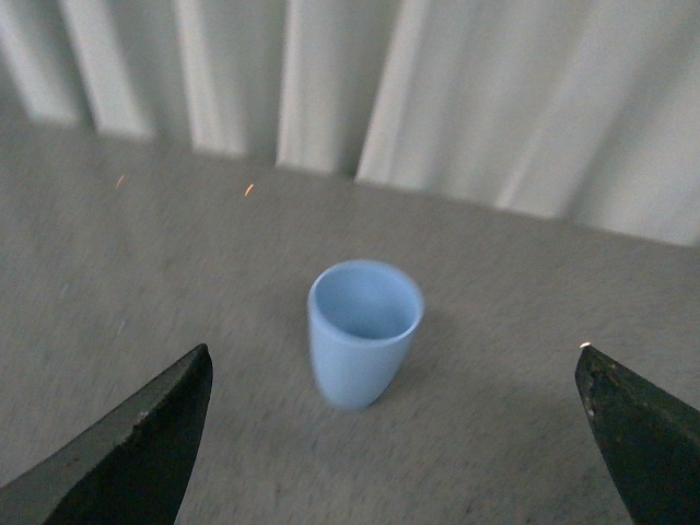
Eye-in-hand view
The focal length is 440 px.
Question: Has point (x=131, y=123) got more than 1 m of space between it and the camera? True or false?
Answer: False.

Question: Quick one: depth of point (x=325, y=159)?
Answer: 0.634 m.

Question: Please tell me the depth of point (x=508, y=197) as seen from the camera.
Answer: 0.614 m.

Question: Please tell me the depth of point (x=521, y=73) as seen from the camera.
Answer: 0.511 m.

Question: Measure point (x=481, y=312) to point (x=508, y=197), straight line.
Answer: 0.231 m.

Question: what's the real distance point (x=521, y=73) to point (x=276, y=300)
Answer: 0.387 m.

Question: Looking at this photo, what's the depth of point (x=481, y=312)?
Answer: 0.456 m.

